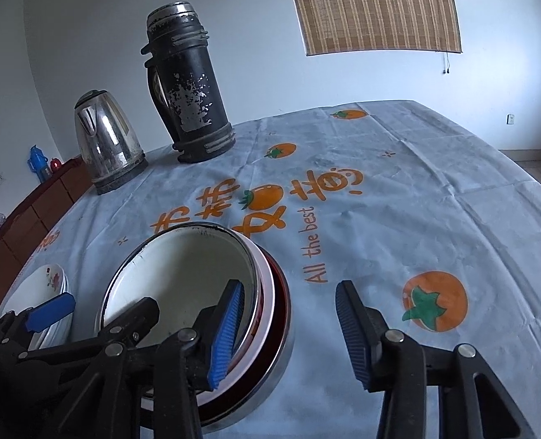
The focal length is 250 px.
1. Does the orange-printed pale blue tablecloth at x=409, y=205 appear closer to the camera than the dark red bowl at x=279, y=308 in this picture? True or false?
false
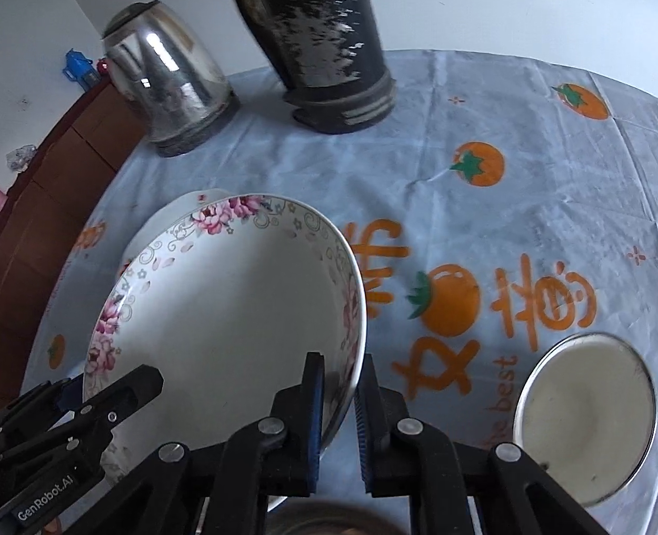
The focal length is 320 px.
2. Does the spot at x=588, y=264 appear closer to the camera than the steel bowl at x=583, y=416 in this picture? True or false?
false
